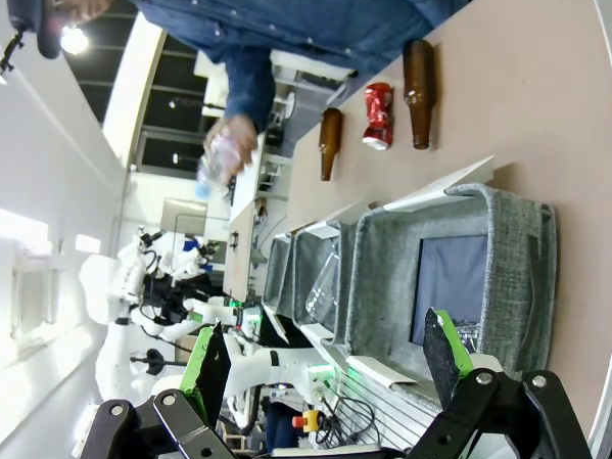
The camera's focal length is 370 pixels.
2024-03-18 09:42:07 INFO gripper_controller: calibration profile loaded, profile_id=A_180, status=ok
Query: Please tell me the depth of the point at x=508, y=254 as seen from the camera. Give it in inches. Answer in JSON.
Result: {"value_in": 11.5}
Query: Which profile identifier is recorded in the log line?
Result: A_180
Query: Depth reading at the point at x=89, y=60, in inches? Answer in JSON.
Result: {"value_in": 169.2}
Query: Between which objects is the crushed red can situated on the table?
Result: Between two brown bottles.
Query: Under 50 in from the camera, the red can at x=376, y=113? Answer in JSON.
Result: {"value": true}
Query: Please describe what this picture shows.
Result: The picture, which appears turned on its side, shows a robot gripper near grey fabric bins on a table with two brown bottles and a crushed red can, while a person in a blue shirt holds a clear plastic bottle and white robotic equipment stands in the background.
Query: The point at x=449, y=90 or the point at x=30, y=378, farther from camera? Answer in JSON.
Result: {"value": "point at x=30, y=378"}
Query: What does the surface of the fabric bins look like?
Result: The surface has a mottled, woven grey texture.
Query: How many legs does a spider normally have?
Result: Eight legs.
